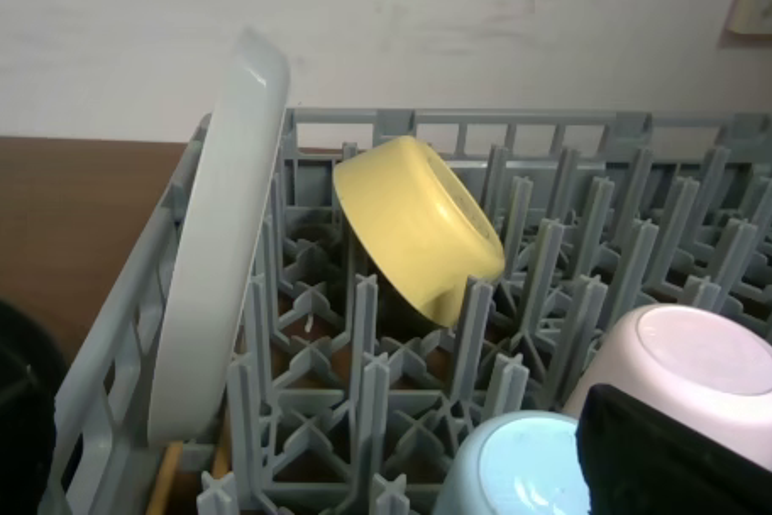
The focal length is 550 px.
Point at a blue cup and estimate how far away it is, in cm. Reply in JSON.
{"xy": [522, 473], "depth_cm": 15.0}
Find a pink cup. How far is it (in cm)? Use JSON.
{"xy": [691, 371], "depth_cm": 18.5}
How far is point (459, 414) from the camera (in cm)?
28.3
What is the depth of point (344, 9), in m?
0.554
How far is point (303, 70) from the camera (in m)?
0.587
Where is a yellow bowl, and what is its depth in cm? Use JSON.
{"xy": [419, 227], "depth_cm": 28.3}
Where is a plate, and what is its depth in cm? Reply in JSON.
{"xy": [220, 246], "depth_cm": 16.8}
